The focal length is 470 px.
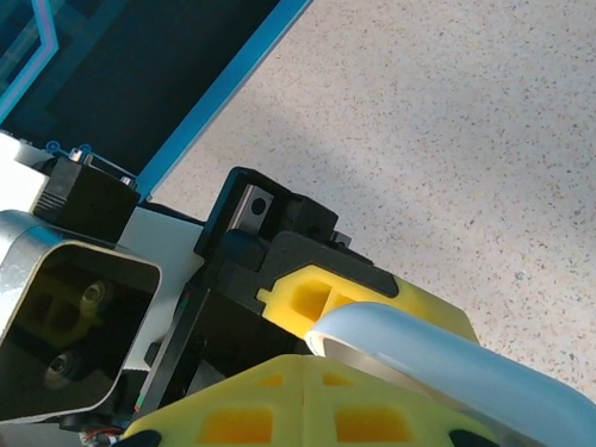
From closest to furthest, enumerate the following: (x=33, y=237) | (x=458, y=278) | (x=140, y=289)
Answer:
(x=33, y=237) < (x=140, y=289) < (x=458, y=278)

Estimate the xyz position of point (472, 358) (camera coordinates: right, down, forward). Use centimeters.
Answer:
(3.1, 2.4, 8.3)

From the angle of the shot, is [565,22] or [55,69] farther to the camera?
[55,69]

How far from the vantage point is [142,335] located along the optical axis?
153 mm

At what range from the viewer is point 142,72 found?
65.8 cm

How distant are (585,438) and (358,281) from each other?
2.38 inches

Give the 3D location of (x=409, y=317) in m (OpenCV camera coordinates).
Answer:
(0.022, 0.018, 0.091)

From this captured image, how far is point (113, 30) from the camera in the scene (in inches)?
23.76

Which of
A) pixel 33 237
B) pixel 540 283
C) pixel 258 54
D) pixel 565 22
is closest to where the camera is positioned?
pixel 33 237

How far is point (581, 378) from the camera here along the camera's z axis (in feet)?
1.155

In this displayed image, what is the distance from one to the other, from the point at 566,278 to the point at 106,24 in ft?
1.962

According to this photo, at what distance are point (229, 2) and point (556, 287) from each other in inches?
22.44

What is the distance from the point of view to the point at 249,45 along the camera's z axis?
713mm

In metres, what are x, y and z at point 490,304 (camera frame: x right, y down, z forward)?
(0.165, 0.069, 0.402)

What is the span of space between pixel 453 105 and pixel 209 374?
43.0 cm

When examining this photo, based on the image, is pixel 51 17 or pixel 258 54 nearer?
pixel 51 17

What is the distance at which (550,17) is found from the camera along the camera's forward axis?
46.4 cm

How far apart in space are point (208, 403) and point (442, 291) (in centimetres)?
38.5

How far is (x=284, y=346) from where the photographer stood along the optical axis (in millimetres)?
164

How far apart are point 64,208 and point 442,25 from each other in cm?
52.5

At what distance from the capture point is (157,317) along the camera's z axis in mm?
155

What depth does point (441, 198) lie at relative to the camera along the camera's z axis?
1.502ft

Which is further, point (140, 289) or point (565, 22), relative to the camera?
point (565, 22)
